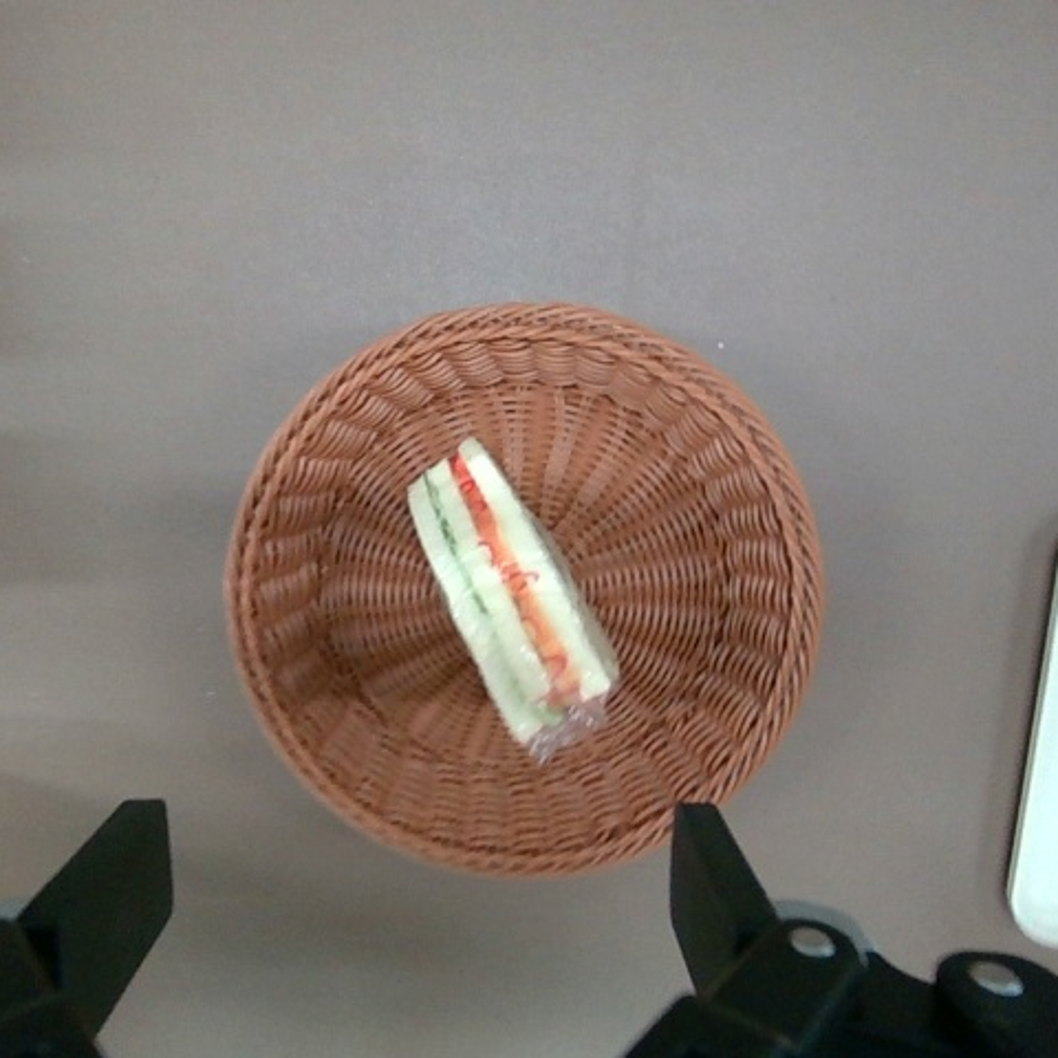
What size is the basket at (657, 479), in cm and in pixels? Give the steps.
Real span ~ 29.0 cm
Edges: (228, 589), (821, 589)
Span in the image = 821 - 228 = 593 px
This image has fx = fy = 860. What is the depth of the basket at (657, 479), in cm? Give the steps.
Distance from the camera = focal length * real span / span in the image = 860 * 29.0 / 593 = 42.1 cm
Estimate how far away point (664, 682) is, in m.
0.468
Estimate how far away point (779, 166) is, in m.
0.427
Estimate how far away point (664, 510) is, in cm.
44.8
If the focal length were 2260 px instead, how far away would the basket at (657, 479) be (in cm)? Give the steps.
Distance from the camera = focal length * real span / span in the image = 2260 * 29.0 / 593 = 110.5 cm
